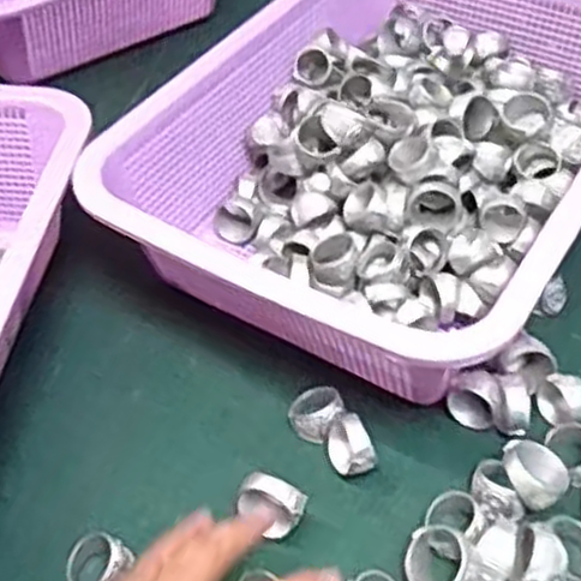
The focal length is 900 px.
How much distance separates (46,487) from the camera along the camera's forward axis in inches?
15.68

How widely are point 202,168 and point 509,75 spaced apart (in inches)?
7.24

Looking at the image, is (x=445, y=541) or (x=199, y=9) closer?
(x=445, y=541)

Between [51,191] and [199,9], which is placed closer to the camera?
[51,191]

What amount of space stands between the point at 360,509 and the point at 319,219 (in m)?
0.155

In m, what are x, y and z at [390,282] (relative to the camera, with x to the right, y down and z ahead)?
(0.048, -0.004, 0.434)

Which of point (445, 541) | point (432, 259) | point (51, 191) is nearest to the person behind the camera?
point (445, 541)

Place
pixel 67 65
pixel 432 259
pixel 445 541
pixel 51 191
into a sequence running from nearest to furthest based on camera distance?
pixel 445 541 < pixel 51 191 < pixel 432 259 < pixel 67 65

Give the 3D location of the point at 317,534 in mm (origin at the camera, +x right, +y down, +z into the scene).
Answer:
(11, 100, 383)

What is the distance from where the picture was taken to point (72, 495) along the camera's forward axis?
396 mm

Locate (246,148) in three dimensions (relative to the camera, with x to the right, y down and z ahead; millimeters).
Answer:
(-25, -83, 517)

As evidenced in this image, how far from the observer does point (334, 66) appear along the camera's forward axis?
0.531m

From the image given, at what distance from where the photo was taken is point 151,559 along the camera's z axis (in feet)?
1.067

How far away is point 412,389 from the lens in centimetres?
40.5

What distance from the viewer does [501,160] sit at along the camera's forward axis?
488mm

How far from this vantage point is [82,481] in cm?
40.1

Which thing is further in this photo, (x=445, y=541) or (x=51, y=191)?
(x=51, y=191)

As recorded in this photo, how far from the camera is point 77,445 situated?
0.416 m

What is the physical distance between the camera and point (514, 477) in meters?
0.374

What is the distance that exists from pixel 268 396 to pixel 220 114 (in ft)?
0.534

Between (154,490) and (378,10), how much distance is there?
34.7 centimetres

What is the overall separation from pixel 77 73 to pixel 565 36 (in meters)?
0.326

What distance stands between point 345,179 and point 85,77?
24.4 cm
